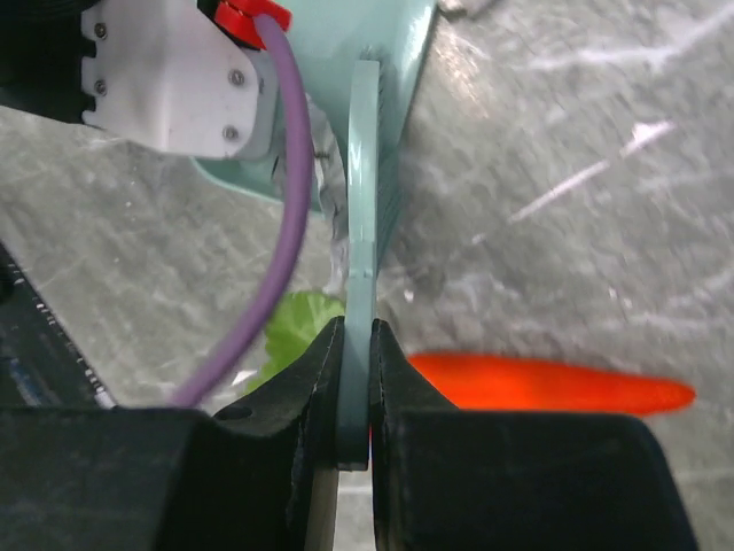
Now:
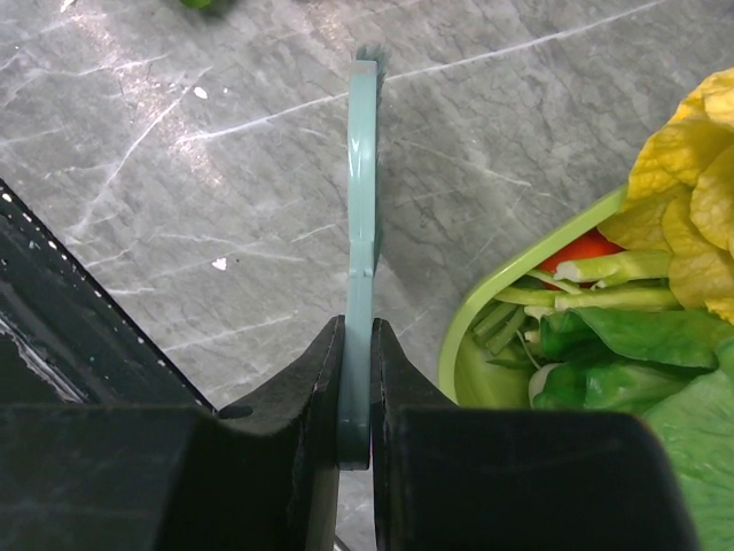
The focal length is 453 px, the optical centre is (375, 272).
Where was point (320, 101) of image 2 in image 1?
hidden
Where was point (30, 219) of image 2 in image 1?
hidden
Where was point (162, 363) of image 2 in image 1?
out of view
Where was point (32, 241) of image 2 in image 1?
hidden
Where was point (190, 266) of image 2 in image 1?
out of view
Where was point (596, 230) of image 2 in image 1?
out of view
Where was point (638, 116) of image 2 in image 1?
out of view
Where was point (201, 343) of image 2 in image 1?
out of view
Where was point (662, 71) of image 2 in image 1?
out of view
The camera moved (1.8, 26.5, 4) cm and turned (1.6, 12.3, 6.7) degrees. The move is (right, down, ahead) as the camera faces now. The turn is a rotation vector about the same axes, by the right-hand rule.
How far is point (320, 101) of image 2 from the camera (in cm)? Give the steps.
In image 1: hidden, so can't triangulate
Depth by eye ≈ 27.8 cm
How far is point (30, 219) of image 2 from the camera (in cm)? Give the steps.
In image 1: hidden, so can't triangulate
Depth by eye ≈ 28.7 cm
